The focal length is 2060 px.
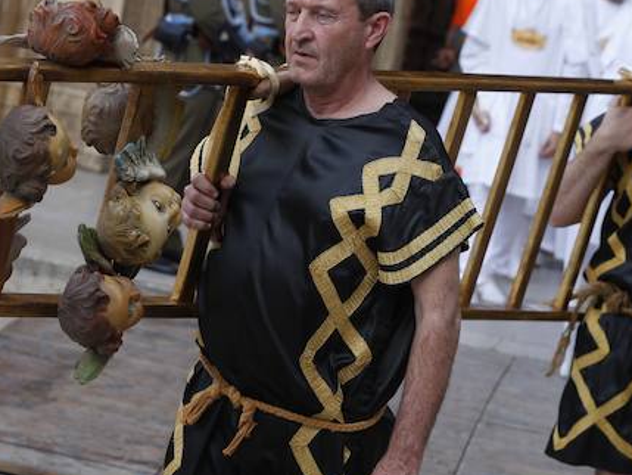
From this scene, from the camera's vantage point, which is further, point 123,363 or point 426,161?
point 123,363

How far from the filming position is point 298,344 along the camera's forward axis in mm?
3790

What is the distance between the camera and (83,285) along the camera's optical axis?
12.4 feet

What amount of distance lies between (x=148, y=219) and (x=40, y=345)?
4294 millimetres

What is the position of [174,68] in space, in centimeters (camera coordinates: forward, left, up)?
(380, 26, 31)

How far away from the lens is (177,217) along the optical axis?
3855 millimetres

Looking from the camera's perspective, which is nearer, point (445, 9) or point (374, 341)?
point (374, 341)

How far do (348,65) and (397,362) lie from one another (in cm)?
56

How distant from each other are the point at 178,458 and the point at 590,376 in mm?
1705

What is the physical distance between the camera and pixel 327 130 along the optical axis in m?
3.83

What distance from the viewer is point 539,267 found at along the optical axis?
13.8 m

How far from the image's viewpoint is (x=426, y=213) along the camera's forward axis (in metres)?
3.77

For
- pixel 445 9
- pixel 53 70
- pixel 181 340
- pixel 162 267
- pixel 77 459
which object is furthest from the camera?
pixel 445 9

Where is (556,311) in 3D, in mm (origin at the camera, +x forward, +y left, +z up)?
(5431, -634, -197)

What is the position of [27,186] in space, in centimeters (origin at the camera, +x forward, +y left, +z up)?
(370, 52, 9)

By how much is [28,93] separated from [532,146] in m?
8.48

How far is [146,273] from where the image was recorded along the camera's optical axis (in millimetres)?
10043

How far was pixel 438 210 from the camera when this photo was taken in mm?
3782

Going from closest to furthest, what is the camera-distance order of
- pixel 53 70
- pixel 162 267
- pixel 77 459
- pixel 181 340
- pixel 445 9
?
pixel 53 70
pixel 77 459
pixel 181 340
pixel 162 267
pixel 445 9

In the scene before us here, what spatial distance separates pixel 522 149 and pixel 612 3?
145 centimetres

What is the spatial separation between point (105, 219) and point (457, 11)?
35.5ft

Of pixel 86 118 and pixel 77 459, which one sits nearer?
pixel 86 118

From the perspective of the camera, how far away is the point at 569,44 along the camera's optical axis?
11586 millimetres
